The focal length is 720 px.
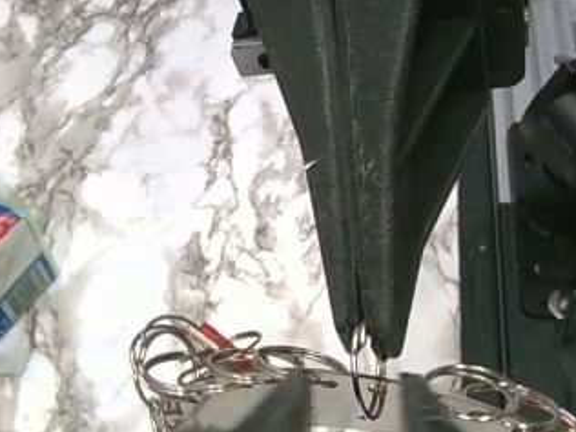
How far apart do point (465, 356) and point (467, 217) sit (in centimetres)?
12.8

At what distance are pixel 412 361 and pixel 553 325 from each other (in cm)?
11.8

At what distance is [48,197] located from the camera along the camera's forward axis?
59.0cm

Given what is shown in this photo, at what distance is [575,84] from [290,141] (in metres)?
0.25

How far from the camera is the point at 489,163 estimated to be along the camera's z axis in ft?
2.05

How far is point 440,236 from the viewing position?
57.6cm

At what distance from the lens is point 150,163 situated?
0.61 meters

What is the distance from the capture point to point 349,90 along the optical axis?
0.14m

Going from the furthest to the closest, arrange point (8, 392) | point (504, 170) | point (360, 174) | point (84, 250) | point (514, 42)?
point (504, 170) > point (84, 250) > point (8, 392) > point (514, 42) > point (360, 174)

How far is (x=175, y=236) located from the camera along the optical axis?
0.57 meters

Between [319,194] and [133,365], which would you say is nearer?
[319,194]

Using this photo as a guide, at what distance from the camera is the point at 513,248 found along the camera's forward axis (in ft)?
1.86

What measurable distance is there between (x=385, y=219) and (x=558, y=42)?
0.66 metres

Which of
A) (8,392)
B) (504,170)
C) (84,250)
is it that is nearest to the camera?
(8,392)

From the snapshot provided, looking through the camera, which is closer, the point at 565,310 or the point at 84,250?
the point at 565,310

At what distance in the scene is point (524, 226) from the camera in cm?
57.3

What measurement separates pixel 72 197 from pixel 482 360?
0.34 metres

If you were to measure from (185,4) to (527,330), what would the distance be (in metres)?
0.45

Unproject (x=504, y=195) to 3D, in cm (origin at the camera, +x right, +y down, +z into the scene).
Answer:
(18.6, -1.8, 60.3)

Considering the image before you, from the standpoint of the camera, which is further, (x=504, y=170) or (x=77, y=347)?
(x=504, y=170)

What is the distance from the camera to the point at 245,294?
54.0 centimetres

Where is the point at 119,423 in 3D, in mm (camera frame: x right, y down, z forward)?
(-111, 139, 480)

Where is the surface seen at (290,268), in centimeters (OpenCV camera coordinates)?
(0.3, 4.1, 55.5)
